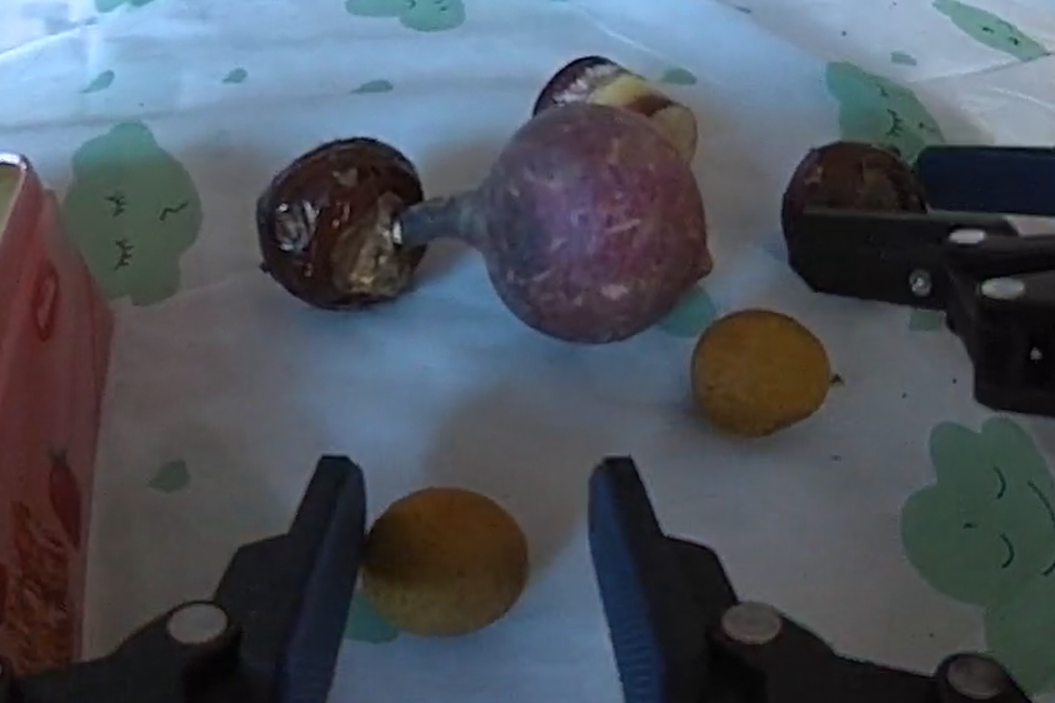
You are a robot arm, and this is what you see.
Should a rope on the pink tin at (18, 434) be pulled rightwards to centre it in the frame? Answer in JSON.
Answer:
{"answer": "yes"}
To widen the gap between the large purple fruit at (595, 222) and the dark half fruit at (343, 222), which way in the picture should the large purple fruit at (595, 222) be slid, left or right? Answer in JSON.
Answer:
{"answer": "right"}
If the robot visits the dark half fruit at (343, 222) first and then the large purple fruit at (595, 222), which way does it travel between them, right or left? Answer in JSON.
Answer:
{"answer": "right"}
